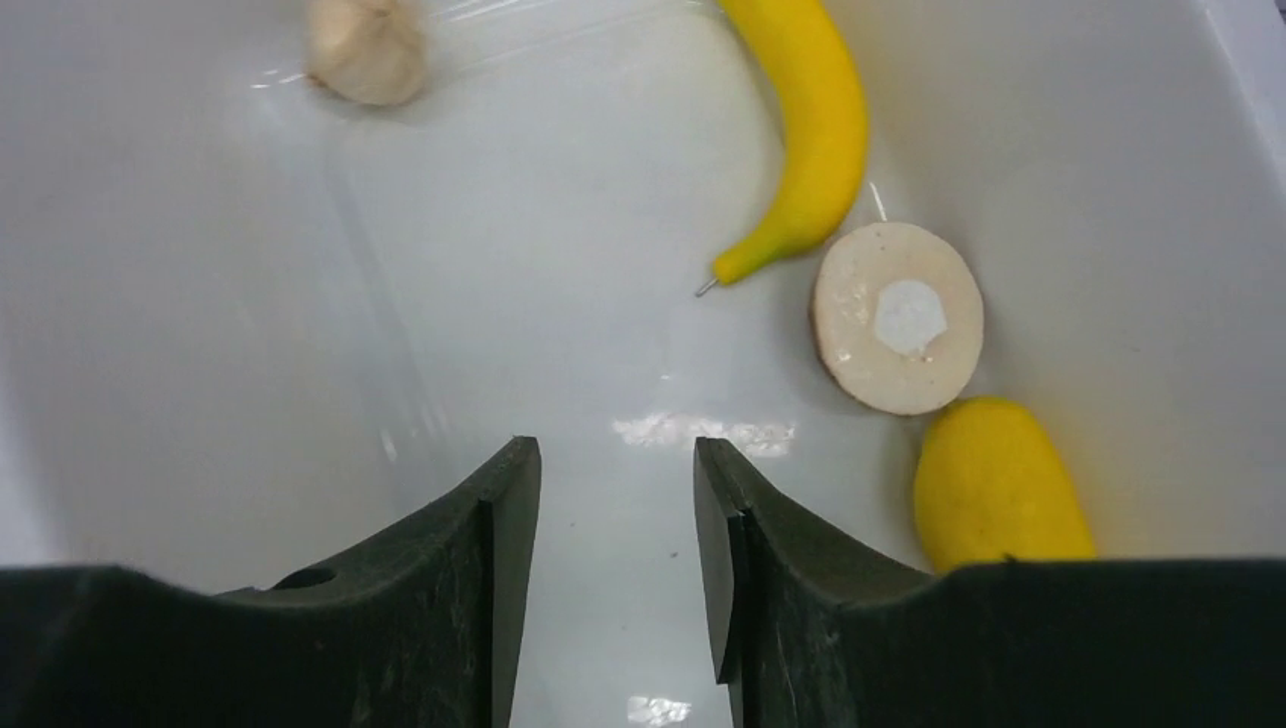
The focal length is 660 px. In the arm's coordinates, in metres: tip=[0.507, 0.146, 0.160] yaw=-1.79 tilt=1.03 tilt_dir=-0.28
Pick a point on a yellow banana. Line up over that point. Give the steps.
Yellow banana: at (815, 99)
Where the gripper would land: (596, 459)
Gap right in the picture ≈ 0.086 m
Gap up in the picture ≈ 0.145 m
Picture right, in the arm's axes = (cos(yaw), sin(yaw)) = (cos(-1.79), sin(-1.79)) = (-0.217, -0.976)
Picture up, in the arm's axes = (-sin(yaw), cos(yaw)) = (0.976, -0.217)
Move = gap right × picture right + gap up × picture up = 0.086 × (-0.217, -0.976) + 0.145 × (0.976, -0.217) = (0.123, -0.115) m
Goal = tip + move = (0.507, 0.146) + (0.123, -0.115) = (0.630, 0.031) m
Distance to move = √(0.123² + (-0.115)²) = 0.168 m
Lined up before moving (within 0.02 m)? 0.168 ≥ 0.02, so no
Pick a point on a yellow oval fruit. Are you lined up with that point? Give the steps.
Yellow oval fruit: at (998, 508)
Where the gripper would land: (596, 459)
Gap right in the picture ≈ 0.151 m
Gap up in the picture ≈ -0.021 m
Picture right, in the arm's axes = (cos(yaw), sin(yaw)) = (cos(-1.79), sin(-1.79)) = (-0.217, -0.976)
Picture up, in the arm's axes = (-sin(yaw), cos(yaw)) = (0.976, -0.217)
Move = gap right × picture right + gap up × picture up = 0.151 × (-0.217, -0.976) + (-0.021) × (0.976, -0.217) = (-0.053, -0.143) m
Goal = tip + move = (0.507, 0.146) + (-0.053, -0.143) = (0.454, 0.003) m
Distance to move = √((-0.053)² + (-0.143)²) = 0.153 m
Lined up (within 0.02 m)? 0.153 ≥ 0.02, so no
